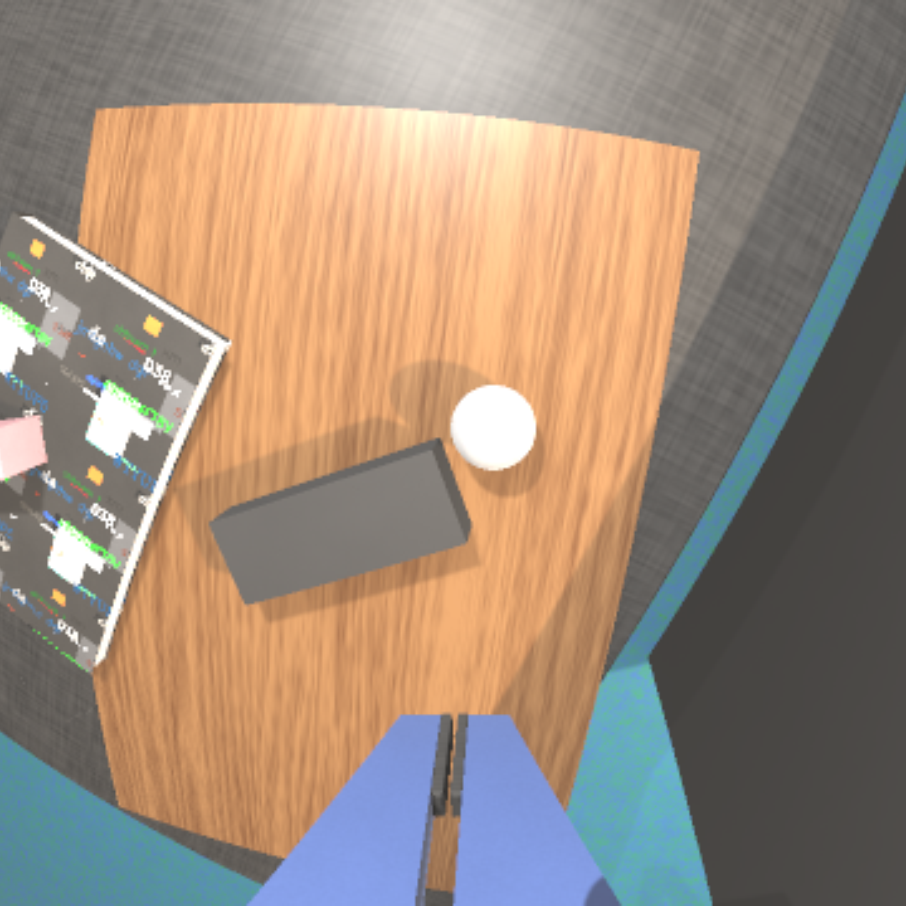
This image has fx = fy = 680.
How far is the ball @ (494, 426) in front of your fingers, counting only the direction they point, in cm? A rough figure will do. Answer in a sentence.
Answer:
The gripper's remaining advance to be level with the ball @ (494, 426) is 19 centimetres.
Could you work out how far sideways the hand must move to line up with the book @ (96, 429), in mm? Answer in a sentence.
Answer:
The left/right displacement of the book @ (96, 429) relative to the tool tip is 217 millimetres left.
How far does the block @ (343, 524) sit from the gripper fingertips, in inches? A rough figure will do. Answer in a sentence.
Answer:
Distance from the claw tips to the block @ (343, 524) is estimated at 9 inches.
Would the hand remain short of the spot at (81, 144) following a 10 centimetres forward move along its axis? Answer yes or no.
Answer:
Yes.
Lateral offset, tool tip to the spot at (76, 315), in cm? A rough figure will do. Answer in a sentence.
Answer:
The TCP must translate sideways to align with the spot at (76, 315), by 23 centimetres left.
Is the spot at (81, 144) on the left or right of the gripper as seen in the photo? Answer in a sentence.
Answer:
In the photo, the spot at (81, 144) is found to the left of the gripper.
